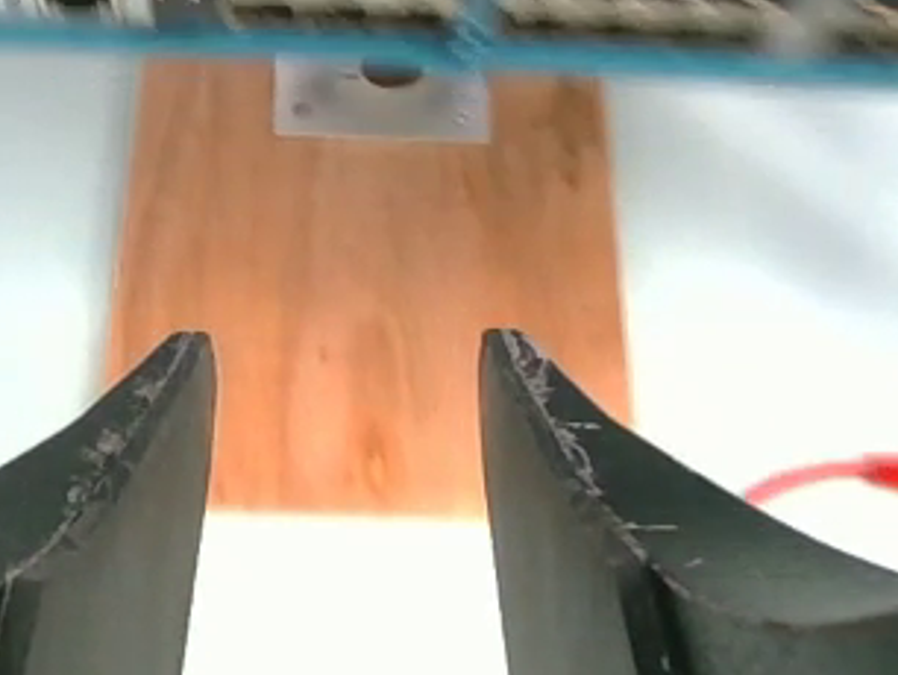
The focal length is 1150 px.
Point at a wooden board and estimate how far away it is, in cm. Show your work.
Position in the image: (341, 268)
Opposite edges: (117, 280), (622, 304)
Span in the image = sqrt((622 - 117)^2 + (304 - 280)^2) = 506 px
Actual span ≈ 22.2 cm
Distance from the camera = focal length * actual span / span in the image = 1150 * 22.2 / 506 = 50.5 cm
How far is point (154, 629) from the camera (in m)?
0.111
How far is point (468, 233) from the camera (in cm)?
51.8
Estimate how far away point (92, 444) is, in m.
0.105
